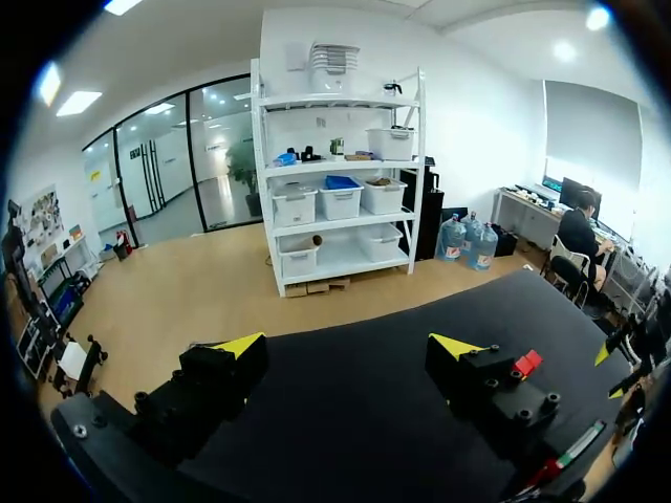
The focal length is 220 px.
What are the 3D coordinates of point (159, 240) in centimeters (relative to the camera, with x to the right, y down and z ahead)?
(-285.9, -24.0, 250.4)

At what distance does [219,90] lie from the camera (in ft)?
5.915

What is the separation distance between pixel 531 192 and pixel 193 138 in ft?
14.437

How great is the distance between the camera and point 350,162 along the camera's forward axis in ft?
4.365

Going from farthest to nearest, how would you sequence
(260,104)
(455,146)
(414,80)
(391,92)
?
(455,146) → (414,80) → (391,92) → (260,104)

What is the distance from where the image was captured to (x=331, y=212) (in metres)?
1.466

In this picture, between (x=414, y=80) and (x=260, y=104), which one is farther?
(x=414, y=80)

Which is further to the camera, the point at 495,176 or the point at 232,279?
the point at 495,176

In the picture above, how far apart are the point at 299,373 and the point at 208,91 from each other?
10.175ft

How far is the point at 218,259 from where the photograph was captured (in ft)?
6.950

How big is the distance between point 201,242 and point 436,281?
2772 mm

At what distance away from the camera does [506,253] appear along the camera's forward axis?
2.091m

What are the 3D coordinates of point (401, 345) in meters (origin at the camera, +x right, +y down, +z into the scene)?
(0.120, 0.194, 0.442)

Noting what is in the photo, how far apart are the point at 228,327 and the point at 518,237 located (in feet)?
11.947

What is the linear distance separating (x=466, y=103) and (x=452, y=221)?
1313 millimetres

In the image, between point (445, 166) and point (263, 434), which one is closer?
point (263, 434)

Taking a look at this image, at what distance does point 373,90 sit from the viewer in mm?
1360

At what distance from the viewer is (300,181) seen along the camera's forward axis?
1.664 meters

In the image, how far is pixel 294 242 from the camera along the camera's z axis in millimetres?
1628

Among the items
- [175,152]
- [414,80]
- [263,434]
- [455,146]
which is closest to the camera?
[263,434]

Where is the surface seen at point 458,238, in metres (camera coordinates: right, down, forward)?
(1.055, -0.165, 1.869)

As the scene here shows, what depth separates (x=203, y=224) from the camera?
264.2cm

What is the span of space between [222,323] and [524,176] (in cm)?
384.4
